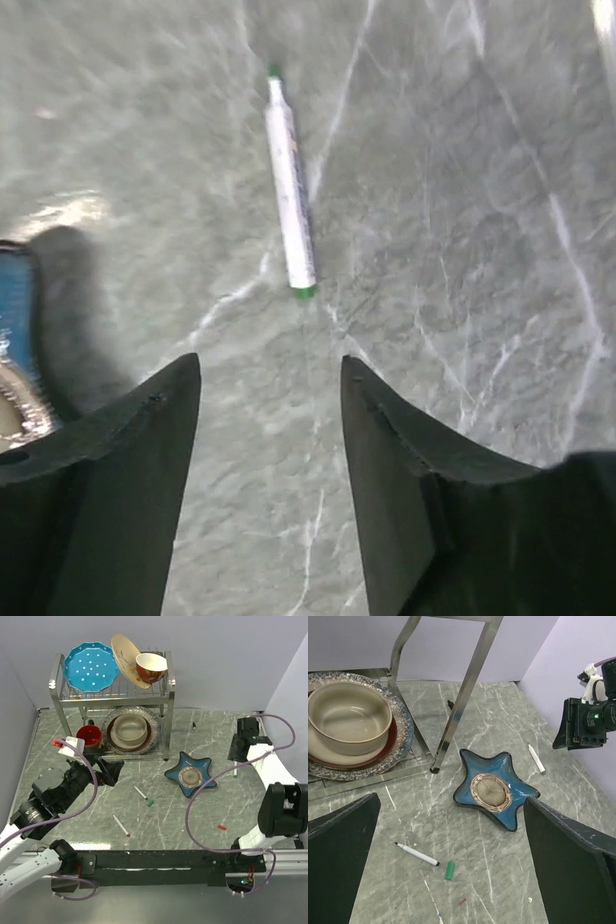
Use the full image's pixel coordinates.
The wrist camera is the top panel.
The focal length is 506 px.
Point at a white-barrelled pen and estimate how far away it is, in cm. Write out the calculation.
Position in the image: (290, 183)
Opposite edges: (272, 66), (306, 295)
Span in pixels = √((306 - 272)² + (295 - 66)²) = 232 px
True span ≈ 11.2 cm
Depth = focal length × true span / span in pixels = 506 × 11.2 / 232 = 24.4 cm
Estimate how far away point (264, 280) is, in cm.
26.2
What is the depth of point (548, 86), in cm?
25.1
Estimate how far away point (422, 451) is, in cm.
8.0
